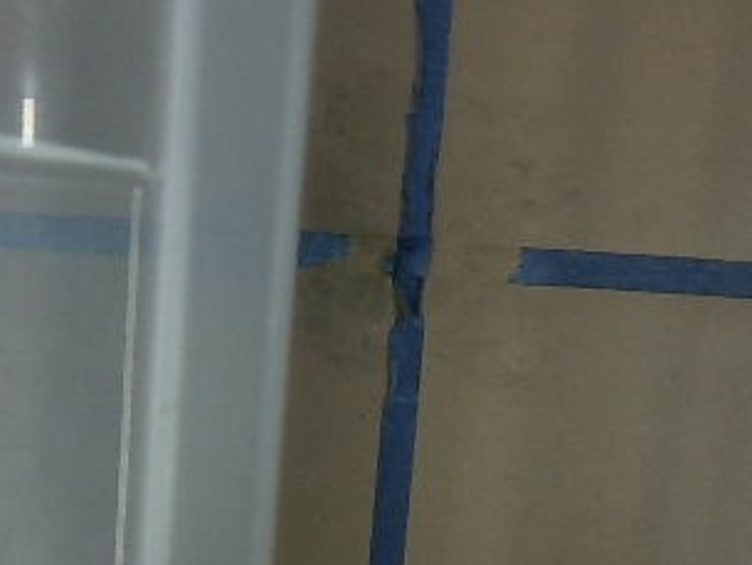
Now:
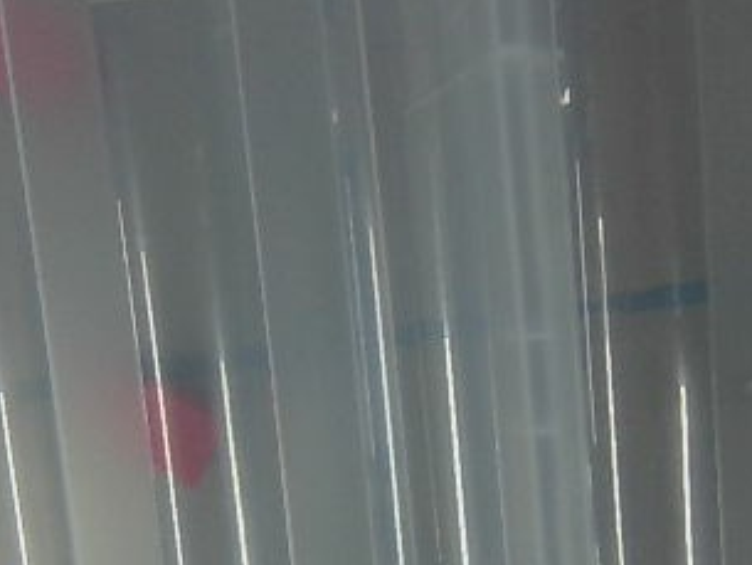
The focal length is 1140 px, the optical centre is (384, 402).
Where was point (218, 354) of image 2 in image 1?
out of view
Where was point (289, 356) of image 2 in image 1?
out of view
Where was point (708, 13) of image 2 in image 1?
out of view
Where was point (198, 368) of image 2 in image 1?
out of view
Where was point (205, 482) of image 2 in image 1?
out of view
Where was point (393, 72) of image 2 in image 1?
out of view
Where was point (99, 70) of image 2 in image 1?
out of view
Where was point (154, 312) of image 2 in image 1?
out of view
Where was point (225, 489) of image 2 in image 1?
out of view
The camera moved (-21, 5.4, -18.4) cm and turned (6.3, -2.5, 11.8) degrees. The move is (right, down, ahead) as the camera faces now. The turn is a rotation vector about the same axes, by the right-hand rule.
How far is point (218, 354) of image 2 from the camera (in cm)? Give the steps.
In image 1: out of view, so can't triangulate
Estimated depth ≈ 48.6 cm
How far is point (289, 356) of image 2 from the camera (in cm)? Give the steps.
In image 1: out of view, so can't triangulate
Estimated depth ≈ 48.8 cm
